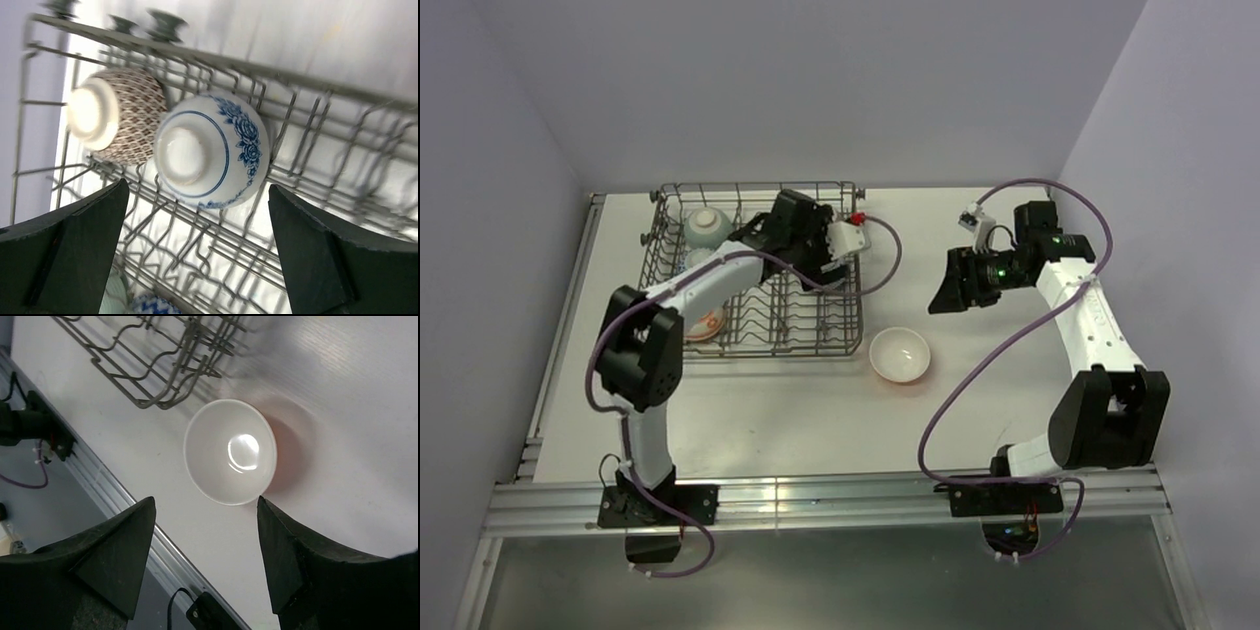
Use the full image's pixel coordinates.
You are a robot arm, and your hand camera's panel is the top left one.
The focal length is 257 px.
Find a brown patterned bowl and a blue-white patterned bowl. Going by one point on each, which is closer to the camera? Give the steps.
Brown patterned bowl: pixel (117, 114), depth ~ 24.7 cm
Blue-white patterned bowl: pixel (209, 153), depth ~ 20.6 cm
Comparison: 20.6 < 24.7
Closer to the camera: blue-white patterned bowl
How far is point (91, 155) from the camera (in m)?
0.35
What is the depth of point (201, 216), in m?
0.29
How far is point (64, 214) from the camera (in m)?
0.09
